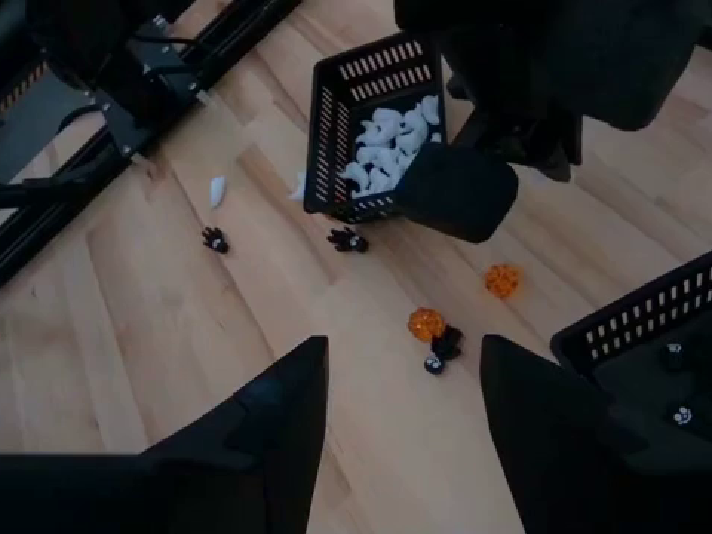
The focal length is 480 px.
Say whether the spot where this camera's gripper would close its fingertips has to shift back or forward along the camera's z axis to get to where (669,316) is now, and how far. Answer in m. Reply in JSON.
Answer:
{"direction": "forward", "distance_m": 0.154}

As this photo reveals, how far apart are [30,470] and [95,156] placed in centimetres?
66.7

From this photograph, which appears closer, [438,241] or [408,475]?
[408,475]

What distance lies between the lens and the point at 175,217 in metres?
0.512

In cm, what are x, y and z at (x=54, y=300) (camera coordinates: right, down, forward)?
(-34.2, 3.8, 54.9)

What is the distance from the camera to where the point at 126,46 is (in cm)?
52.3

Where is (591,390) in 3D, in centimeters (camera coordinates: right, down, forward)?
(3.7, 2.0, 7.6)

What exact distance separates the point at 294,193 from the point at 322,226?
5.3 centimetres

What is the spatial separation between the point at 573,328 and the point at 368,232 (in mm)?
190

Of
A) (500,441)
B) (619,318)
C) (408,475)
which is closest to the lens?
(500,441)

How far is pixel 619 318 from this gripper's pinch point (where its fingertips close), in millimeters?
190

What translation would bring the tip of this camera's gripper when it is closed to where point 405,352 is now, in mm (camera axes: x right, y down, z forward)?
(23, 42, 234)

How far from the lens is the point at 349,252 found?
0.398m

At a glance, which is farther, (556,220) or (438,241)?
(438,241)

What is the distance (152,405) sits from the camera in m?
0.424

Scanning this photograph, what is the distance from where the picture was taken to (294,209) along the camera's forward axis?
0.443 metres

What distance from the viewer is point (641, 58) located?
179mm

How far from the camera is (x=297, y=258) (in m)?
0.419

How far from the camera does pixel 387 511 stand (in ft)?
1.006

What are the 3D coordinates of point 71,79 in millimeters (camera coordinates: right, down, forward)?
(-290, -192, 494)

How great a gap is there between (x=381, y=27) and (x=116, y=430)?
461mm

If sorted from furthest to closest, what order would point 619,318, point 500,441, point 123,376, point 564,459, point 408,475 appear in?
1. point 123,376
2. point 408,475
3. point 619,318
4. point 500,441
5. point 564,459

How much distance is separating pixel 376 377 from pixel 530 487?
0.267 metres

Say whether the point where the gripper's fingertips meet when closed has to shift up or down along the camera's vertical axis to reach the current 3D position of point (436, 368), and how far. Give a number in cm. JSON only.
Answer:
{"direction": "down", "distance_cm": 4.9}

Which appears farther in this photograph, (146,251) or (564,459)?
(146,251)

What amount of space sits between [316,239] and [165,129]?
286 mm

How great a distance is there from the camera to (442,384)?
32.3 cm
